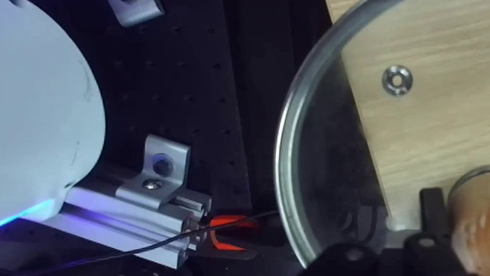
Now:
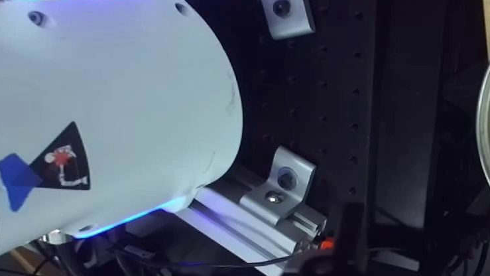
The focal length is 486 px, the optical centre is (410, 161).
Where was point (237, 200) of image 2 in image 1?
[113, 193]
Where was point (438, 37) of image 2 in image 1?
[284, 3]
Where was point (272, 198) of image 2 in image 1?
[150, 185]
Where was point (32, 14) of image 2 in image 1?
out of view
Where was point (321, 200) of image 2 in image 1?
[202, 181]
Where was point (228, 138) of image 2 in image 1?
[91, 126]
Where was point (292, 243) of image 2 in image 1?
[177, 222]
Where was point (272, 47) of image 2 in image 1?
[122, 35]
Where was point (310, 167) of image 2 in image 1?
[184, 149]
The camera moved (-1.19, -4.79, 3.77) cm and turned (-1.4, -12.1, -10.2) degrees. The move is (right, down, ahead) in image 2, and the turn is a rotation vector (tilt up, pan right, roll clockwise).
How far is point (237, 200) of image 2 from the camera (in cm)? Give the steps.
Match in image 1: (113, 193)
Lens distortion: small
Without the rotation = (113, 193) rotated by (1.4, 12.1, 10.2) degrees = (239, 139)
Shift in y = 139 − 200 = -61 px
Pixels from centre = 139 − 161 = -22 px
Depth = (focal length × move down − pixels from centre × move ahead) / shift = (486 × (-4.79) − (-22) × 3.77) / (-61) = (-2327.94 − (-82.94)) / (-61) = -2245 / (-61) = 36.8 cm
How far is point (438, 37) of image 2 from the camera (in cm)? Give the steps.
Match in image 1: (284, 3)
Lens distortion: small
Without the rotation = (284, 3) rotated by (1.4, 12.1, 10.2) degrees = (418, -17)
Shift in y = -17 − 37 = -54 px
Pixels from centre = -17 − 161 = -178 px
Depth = (focal length × move down − pixels from centre × move ahead) / shift = (486 × (-4.79) − (-178) × 3.77) / (-54) = (-2327.94 − (-671.06)) / (-54) = -1656.88 / (-54) = 30.7 cm
